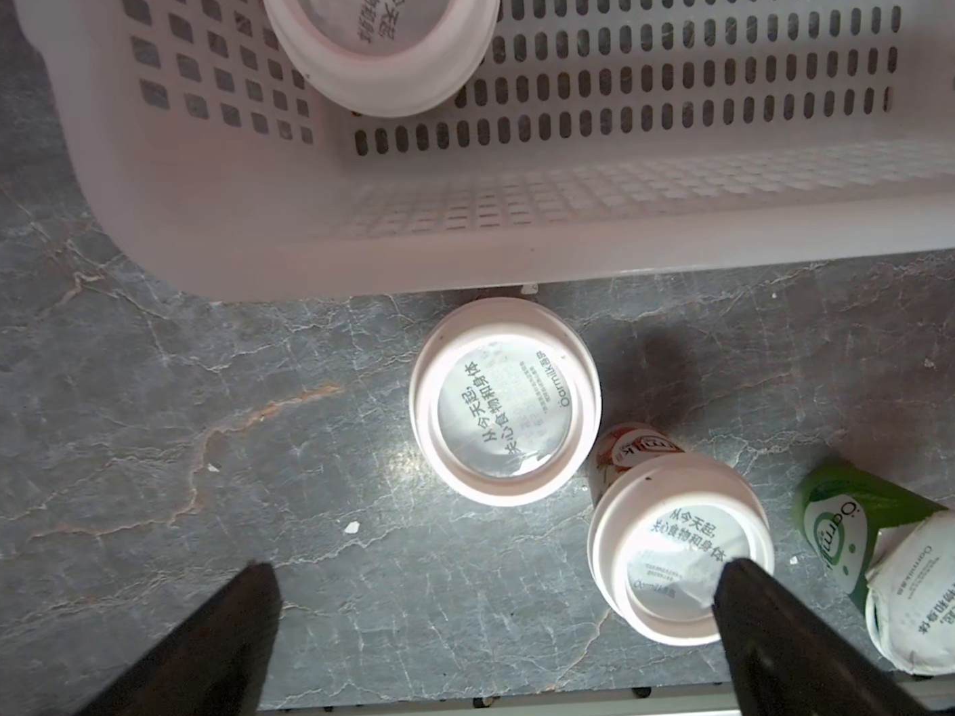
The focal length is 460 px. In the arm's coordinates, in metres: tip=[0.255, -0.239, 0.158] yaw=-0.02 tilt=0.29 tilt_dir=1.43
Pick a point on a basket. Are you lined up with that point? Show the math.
Basket: at (767, 93)
Going straight down, the gripper lands at: (491, 426)
Offset right in the image ~ 0.130 m
Offset up in the image ~ 0.128 m
Image right, in the arm's axes = (cos(yaw), sin(yaw)) = (cos(-0.02), sin(-0.02)) = (1.000, -0.020)
Image up, in the arm's axes = (-sin(yaw), cos(yaw)) = (0.020, 1.000)
Move = offset right * image right + offset up * image up = 0.130 * (1.000, -0.020) + 0.128 * (0.020, 1.000) = (0.133, 0.125) m
Target = tip + move = (0.255, -0.239) + (0.133, 0.125) = (0.388, -0.114) m
Distance to move = sqrt(0.133**2 + 0.125**2) = 0.183 m
Lined up (within 0.02 m)? 0.183 >= 0.02, so no
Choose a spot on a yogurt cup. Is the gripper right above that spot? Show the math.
Yogurt cup: at (681, 516)
Going straight down, the gripper lands at: (491, 426)
Offset right in the image ~ 0.076 m
Offset up in the image ~ -0.037 m
Image right, in the arm's axes = (cos(yaw), sin(yaw)) = (cos(-0.02), sin(-0.02)) = (1.000, -0.020)
Image up, in the arm's axes = (-sin(yaw), cos(yaw)) = (0.020, 1.000)
Move = offset right * image right + offset up * image up = 0.076 * (1.000, -0.020) + (-0.037) * (0.020, 1.000) = (0.075, -0.039) m
Target = tip + move = (0.255, -0.239) + (0.075, -0.039) = (0.330, -0.278) m
Distance to move = sqrt(0.075**2 + (-0.039)**2) = 0.085 m
Lined up (within 0.02 m)? 0.085 >= 0.02, so no
